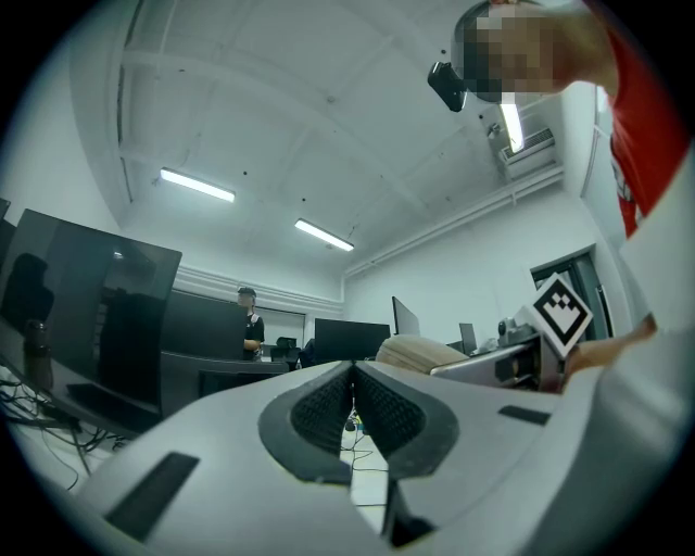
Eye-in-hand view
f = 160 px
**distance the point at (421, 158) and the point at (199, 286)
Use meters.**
4.259 m

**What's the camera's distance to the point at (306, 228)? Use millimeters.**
2504 mm

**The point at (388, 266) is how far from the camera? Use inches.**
133.0 in

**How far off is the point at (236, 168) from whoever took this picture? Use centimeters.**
196.7 cm

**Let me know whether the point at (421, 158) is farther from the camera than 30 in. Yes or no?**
yes

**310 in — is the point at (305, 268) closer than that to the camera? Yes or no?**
yes

